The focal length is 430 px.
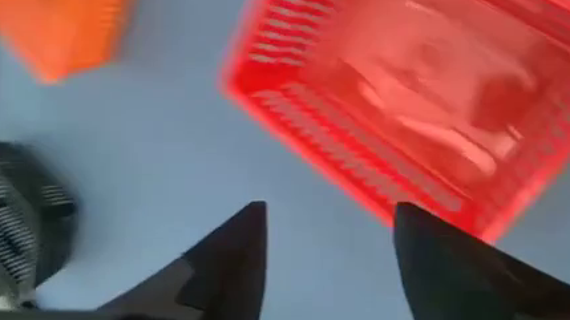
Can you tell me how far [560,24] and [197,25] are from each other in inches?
8.79

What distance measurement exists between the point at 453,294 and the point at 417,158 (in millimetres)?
170

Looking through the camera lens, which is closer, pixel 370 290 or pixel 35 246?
pixel 370 290

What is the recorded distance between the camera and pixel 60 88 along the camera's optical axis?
1.345 feet

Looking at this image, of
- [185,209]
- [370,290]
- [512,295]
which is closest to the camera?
[512,295]

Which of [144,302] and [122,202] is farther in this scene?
[122,202]

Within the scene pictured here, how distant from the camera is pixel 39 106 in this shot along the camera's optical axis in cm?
43.6

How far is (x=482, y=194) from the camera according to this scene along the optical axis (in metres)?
0.220

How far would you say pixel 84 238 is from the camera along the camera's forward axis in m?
0.441

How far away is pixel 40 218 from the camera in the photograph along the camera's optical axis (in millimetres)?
407

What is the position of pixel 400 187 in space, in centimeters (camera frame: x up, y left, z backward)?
(-1.5, -6.2, -22.8)

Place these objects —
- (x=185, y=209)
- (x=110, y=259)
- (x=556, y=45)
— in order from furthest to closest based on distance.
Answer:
(x=110, y=259)
(x=185, y=209)
(x=556, y=45)

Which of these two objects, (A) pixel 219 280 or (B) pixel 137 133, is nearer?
(A) pixel 219 280

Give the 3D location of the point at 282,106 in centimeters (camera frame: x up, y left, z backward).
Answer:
(2.9, 0.1, -23.5)

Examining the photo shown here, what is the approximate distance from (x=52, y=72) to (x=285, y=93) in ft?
0.662

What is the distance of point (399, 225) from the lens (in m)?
0.104

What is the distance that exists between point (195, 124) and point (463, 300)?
27.5cm

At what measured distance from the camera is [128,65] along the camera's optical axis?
35.3 cm

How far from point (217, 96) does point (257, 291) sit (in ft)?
0.769

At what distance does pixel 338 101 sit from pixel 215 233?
181mm

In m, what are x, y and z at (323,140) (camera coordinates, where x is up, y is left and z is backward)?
(0.011, -0.021, -0.231)

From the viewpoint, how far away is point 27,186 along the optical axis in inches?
17.08

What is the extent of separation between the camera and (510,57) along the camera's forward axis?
0.666ft
